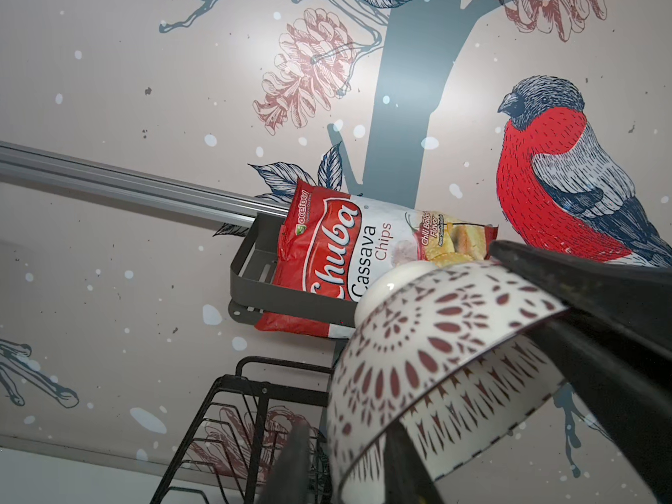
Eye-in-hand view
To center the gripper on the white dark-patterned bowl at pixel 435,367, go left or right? right
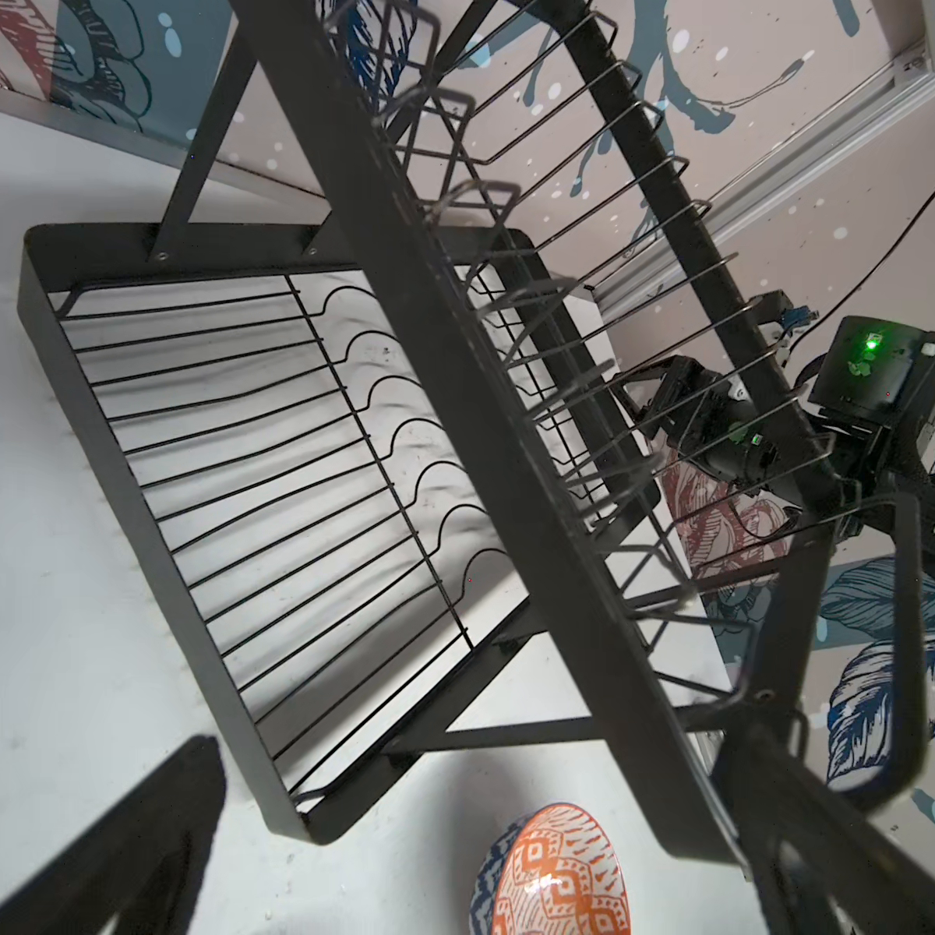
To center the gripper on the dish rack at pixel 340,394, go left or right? left
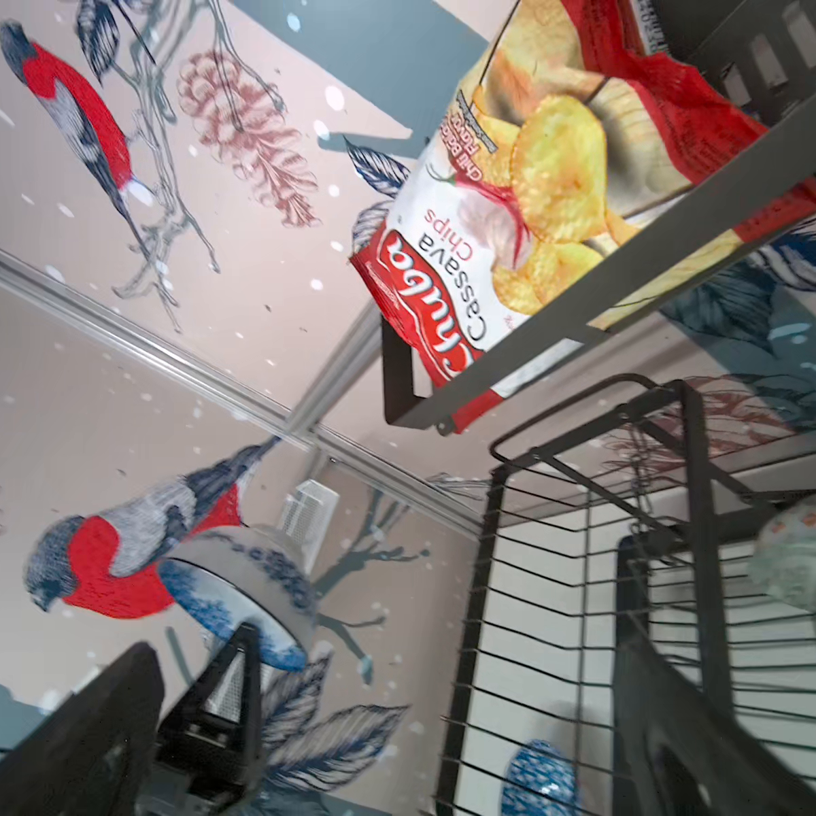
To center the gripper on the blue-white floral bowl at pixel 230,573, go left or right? left
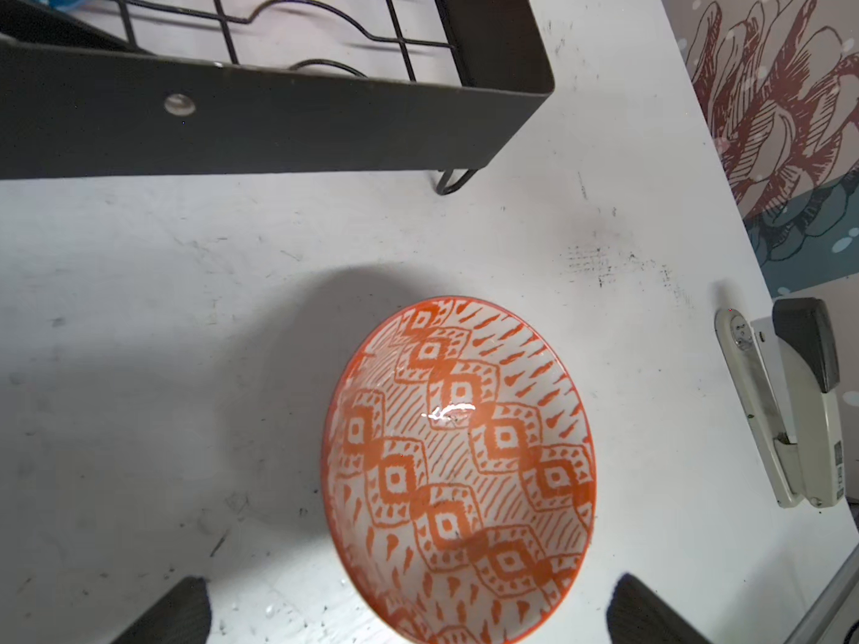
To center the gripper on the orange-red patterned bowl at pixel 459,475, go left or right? right
